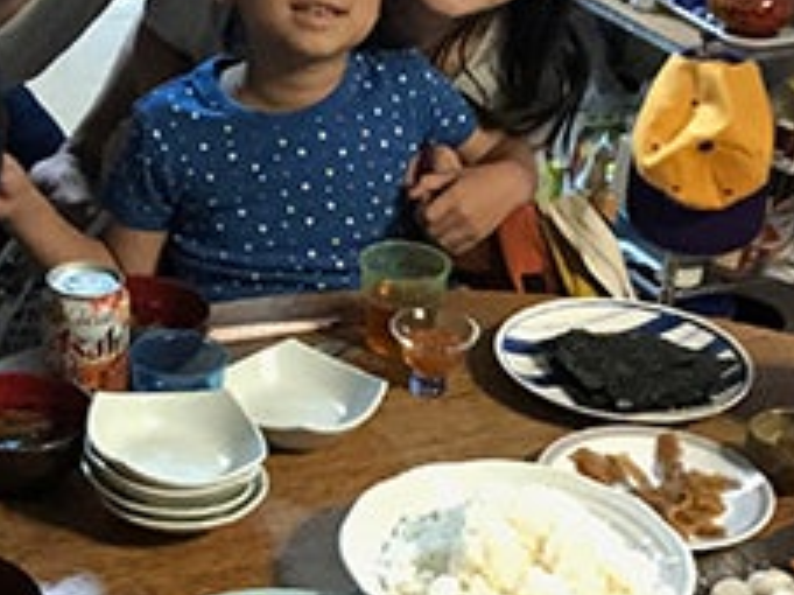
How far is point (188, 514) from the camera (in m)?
1.604
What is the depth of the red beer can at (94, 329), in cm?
175.5
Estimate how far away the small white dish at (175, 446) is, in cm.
169.5
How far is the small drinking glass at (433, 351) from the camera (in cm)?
186.9
